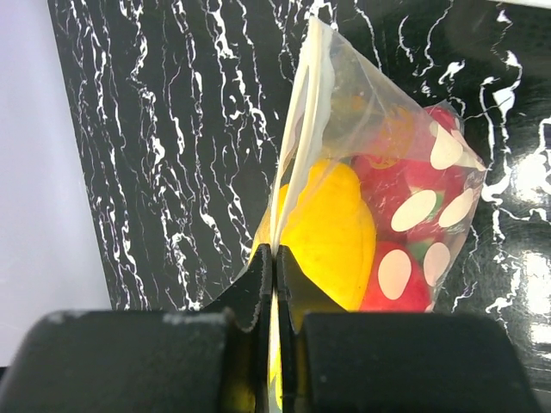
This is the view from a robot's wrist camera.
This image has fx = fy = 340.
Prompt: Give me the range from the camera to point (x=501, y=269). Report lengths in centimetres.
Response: About 29 centimetres.

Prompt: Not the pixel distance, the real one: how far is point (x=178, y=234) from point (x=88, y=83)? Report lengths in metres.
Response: Roughly 0.33 metres.

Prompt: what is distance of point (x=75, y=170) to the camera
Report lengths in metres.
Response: Estimated at 0.66 metres.

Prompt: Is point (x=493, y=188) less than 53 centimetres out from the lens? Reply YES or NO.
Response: YES.

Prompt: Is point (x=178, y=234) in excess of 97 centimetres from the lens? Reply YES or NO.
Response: NO.

